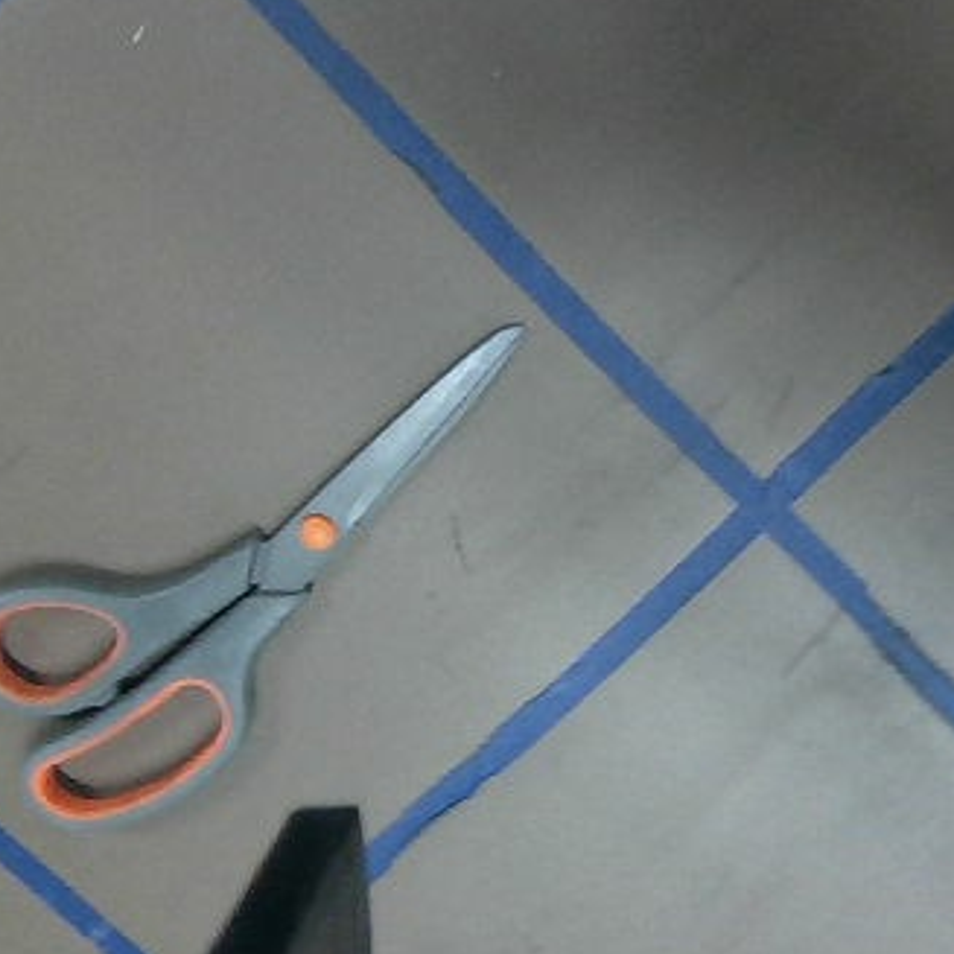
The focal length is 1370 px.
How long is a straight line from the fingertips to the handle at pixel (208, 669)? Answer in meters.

Distance from the fingertips to the handle at pixel (208, 669): 0.272 m.

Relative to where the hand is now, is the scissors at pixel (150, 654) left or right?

Relative to the end effector, the scissors at pixel (150, 654) falls on the left.

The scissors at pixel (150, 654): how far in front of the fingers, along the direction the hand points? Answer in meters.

Ignoring sideways offset, the scissors at pixel (150, 654) are ahead of the fingertips along the approach axis by 0.218 m.

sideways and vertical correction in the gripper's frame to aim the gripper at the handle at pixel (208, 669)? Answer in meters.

The in-plane displacement from the gripper axis to the handle at pixel (208, 669) amounts to 0.150 m left and 0.059 m down.

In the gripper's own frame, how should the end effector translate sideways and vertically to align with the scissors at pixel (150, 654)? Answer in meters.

In gripper coordinates, pointing the fingers straight at the scissors at pixel (150, 654) calls for a shift of 0.166 m left and 0.055 m down.

